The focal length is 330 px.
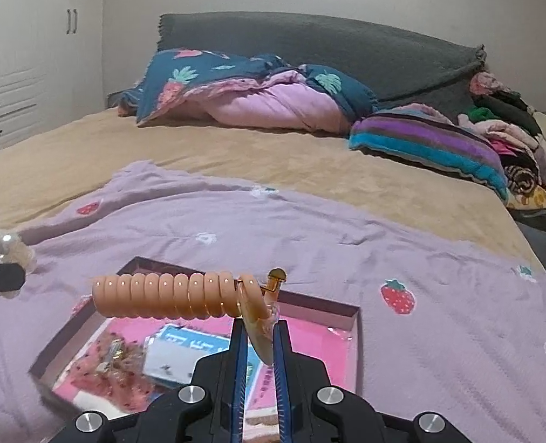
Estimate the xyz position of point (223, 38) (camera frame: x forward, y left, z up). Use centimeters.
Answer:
(194.7, 31.6, 122.4)

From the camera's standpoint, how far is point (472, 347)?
1.168ft

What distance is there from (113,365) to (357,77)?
1.947 meters

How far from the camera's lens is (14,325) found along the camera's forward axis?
31.4cm

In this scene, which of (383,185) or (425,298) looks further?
(383,185)

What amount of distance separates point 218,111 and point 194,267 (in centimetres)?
97.1

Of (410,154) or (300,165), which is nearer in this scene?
(300,165)

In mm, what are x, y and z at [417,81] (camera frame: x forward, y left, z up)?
(1710, -855, 845)

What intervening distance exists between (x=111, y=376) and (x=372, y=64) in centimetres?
200.5

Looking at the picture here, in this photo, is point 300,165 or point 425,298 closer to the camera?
point 425,298

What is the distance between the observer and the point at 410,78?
67.75 inches

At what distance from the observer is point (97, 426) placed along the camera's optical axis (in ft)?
0.188

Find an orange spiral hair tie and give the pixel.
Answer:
[171,296]

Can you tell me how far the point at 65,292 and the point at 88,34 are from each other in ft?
9.063

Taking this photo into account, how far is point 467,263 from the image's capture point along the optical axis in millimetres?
546

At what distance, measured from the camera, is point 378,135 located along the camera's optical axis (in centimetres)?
112.0

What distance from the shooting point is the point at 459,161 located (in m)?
1.025

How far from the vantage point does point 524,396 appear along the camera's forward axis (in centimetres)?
27.5
